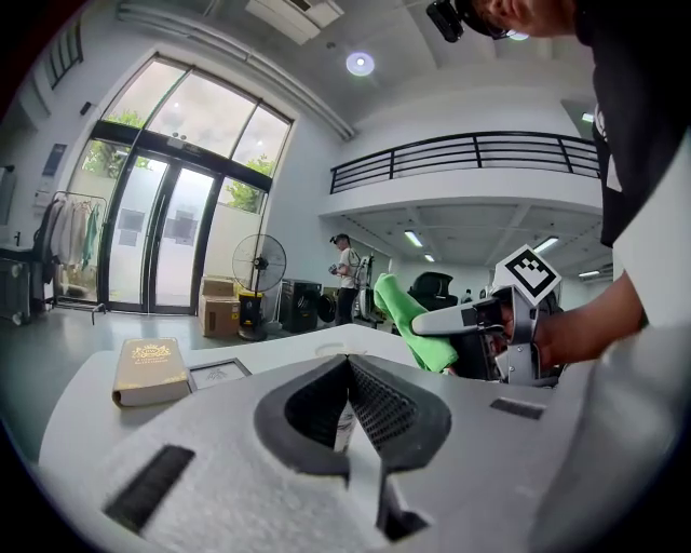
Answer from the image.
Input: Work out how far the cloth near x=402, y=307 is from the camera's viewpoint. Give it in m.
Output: 0.21
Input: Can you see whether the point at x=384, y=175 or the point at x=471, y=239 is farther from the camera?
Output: point at x=471, y=239
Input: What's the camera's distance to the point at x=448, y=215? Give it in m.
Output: 2.96
